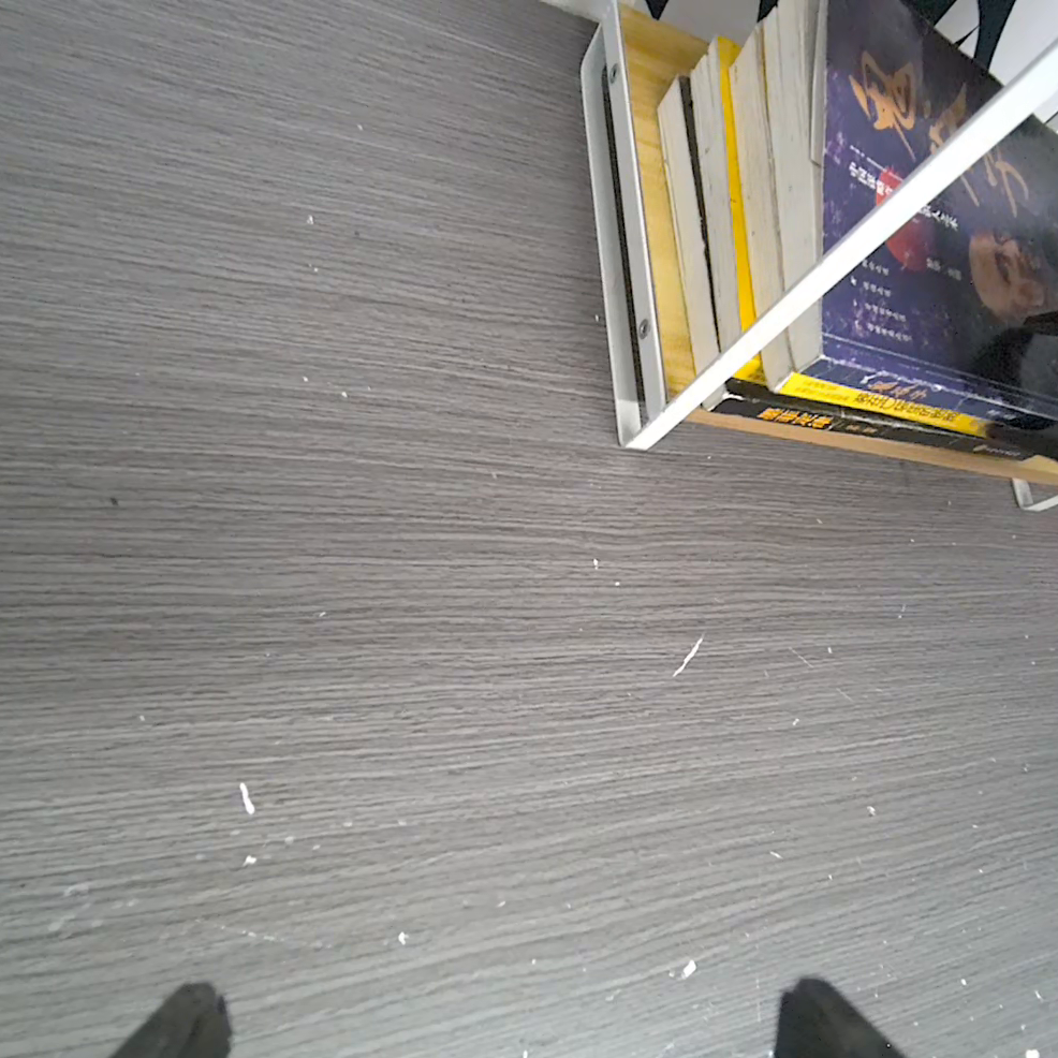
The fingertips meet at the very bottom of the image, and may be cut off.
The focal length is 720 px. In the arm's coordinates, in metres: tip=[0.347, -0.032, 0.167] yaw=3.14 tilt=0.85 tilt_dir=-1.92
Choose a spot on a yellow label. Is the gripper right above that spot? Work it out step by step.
Yellow label: pixel (796, 386)
Going straight down, the gripper lands at: (318, 942)
Error right in the image: about 0.162 m
Error up in the image: about 0.188 m
Image right, in the arm's axes = (cos(yaw), sin(yaw)) = (cos(3.14), sin(3.14)) = (-1.000, 0.002)
Image up, in the arm's axes = (-sin(yaw), cos(yaw)) = (-0.002, -1.000)
Move = error right * image right + error up * image up = 0.162 * (-1.000, 0.002) + 0.188 * (-0.002, -1.000) = (-0.162, -0.188) m
New position = tip + move = (0.347, -0.032) + (-0.162, -0.188) = (0.185, -0.220) m
Length of the move = sqrt((-0.162)^2 + (-0.188)^2) = 0.248 m
Lined up (within 0.02 m)? 0.248 >= 0.02, so no
